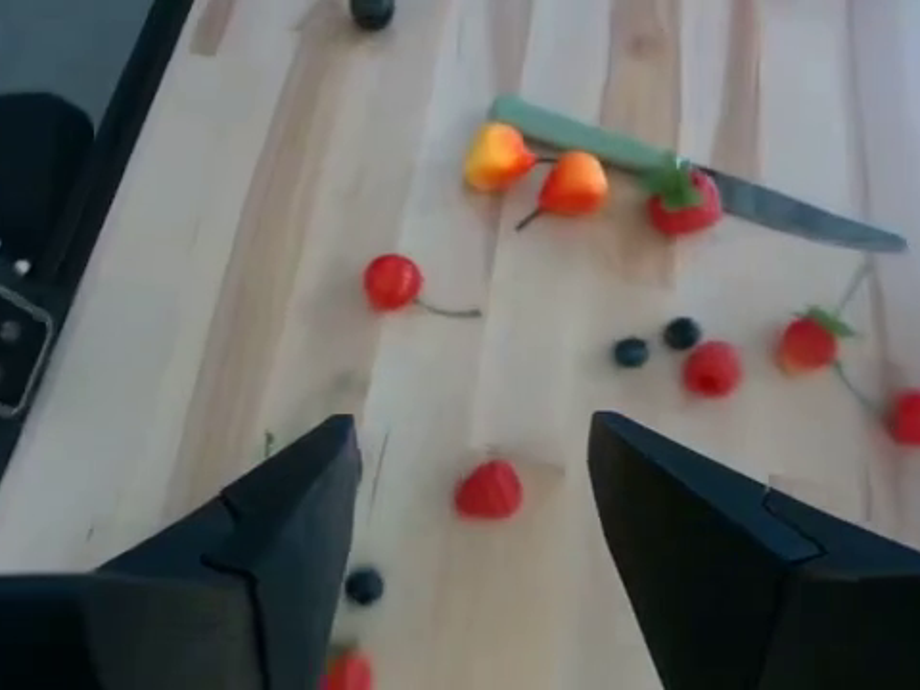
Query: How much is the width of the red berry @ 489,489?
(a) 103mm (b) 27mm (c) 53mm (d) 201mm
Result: (b) 27mm
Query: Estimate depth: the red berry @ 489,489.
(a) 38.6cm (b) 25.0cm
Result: (b) 25.0cm
